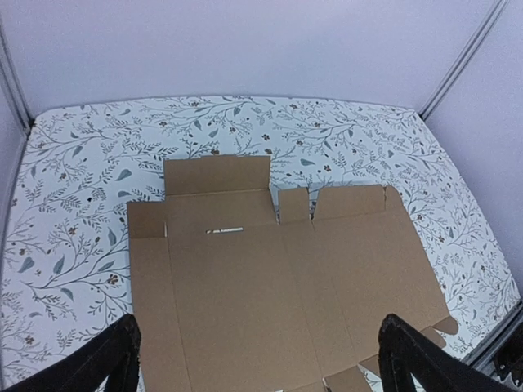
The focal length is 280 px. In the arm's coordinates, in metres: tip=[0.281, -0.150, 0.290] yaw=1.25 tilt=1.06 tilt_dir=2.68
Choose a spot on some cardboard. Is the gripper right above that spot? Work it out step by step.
Cardboard: pixel (253, 302)
Spot straight below the gripper: (207, 354)
Gap right in the picture ≈ 0.063 m
Gap up in the picture ≈ 0.078 m
Picture right, in the arm's axes = (cos(yaw), sin(yaw)) = (cos(1.25), sin(1.25)) = (0.315, 0.949)
Picture up, in the arm's axes = (-sin(yaw), cos(yaw)) = (-0.949, 0.315)
Move = gap right × picture right + gap up × picture up = 0.063 × (0.315, 0.949) + 0.078 × (-0.949, 0.315) = (-0.054, 0.084) m
New position = tip + move = (0.281, -0.150) + (-0.054, 0.084) = (0.227, -0.066) m
Length of the move = √((-0.054)² + 0.084²) = 0.100 m
Lined up (within 0.02 m)? 0.100 ≥ 0.02, so no
